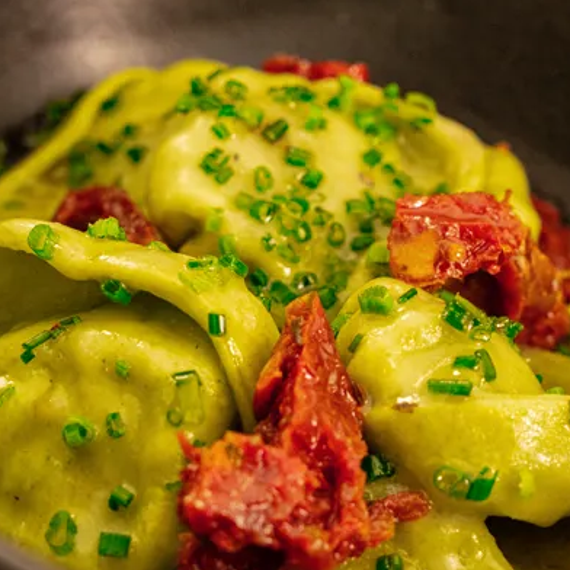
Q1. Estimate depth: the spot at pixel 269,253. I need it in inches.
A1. The z-distance from the camera to the spot at pixel 269,253 is 9 in.

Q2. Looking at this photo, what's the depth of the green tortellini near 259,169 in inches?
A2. Relative to the camera, the green tortellini near 259,169 sits at a depth of 9 in.

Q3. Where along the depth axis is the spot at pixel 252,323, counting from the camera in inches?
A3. In this image, the depth of the spot at pixel 252,323 is roughly 8 in.

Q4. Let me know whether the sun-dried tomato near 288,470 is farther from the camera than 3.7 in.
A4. yes

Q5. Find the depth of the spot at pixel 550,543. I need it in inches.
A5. The z-distance from the camera to the spot at pixel 550,543 is 8 in.

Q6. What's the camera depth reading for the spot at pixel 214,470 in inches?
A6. The spot at pixel 214,470 is at a depth of 8 in.

